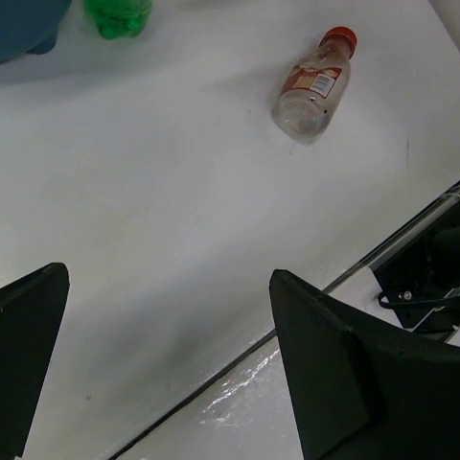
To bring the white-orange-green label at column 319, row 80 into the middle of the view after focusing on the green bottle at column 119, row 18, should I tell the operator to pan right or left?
Right
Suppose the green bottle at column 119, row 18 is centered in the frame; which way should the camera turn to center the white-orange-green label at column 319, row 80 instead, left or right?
Right
